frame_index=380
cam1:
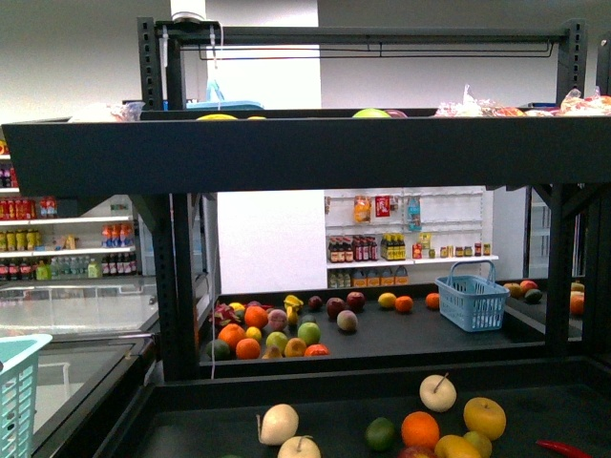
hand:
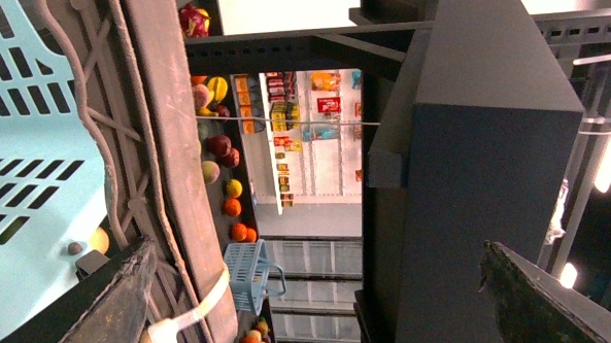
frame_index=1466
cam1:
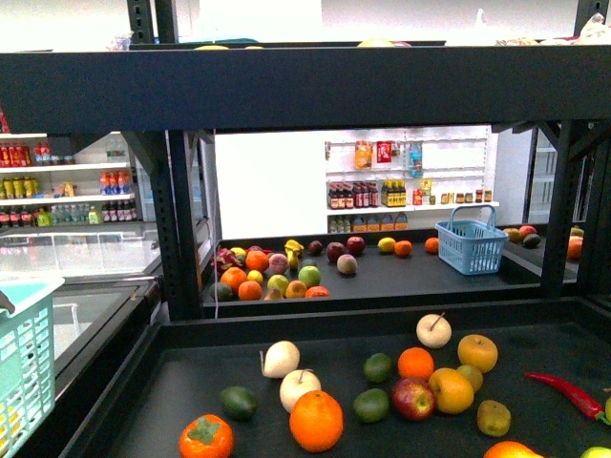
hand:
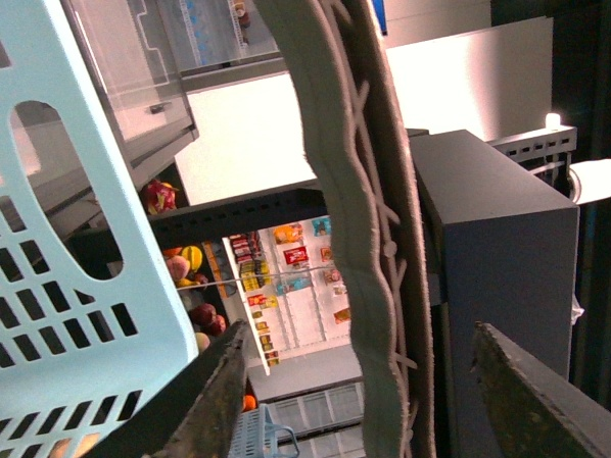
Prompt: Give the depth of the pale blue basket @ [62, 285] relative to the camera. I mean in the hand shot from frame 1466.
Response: 234 mm

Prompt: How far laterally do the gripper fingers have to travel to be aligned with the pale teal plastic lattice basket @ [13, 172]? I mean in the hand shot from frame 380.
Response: Left by 197 mm

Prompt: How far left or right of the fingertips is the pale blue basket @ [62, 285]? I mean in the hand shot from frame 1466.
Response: Left by 161 mm

